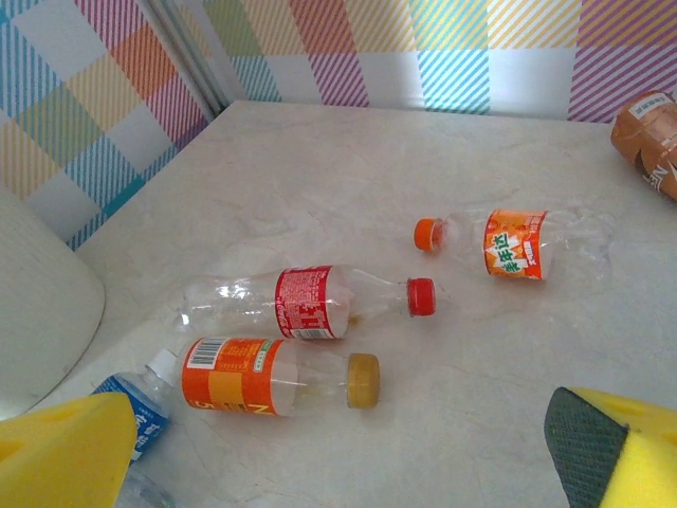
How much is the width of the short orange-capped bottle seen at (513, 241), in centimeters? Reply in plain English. It's about 5.3 centimetres across.
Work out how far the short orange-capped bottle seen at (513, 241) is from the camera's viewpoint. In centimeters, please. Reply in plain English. Around 31.7 centimetres.
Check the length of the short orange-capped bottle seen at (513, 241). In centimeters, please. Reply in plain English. Approximately 15.2 centimetres.
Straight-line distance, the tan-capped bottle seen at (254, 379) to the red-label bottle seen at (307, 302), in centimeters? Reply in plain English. About 7.2 centimetres.
